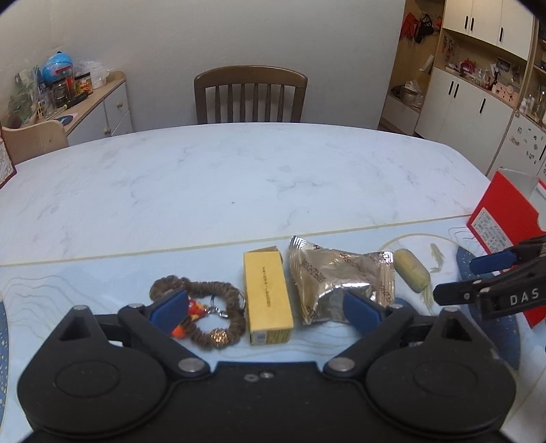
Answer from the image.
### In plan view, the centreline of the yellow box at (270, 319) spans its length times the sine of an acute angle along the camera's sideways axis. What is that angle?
12 deg

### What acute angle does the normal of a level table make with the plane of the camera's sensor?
44 deg

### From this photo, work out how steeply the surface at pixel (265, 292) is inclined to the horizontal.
1 deg

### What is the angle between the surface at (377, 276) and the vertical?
57 deg

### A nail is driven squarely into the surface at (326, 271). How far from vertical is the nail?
24 deg

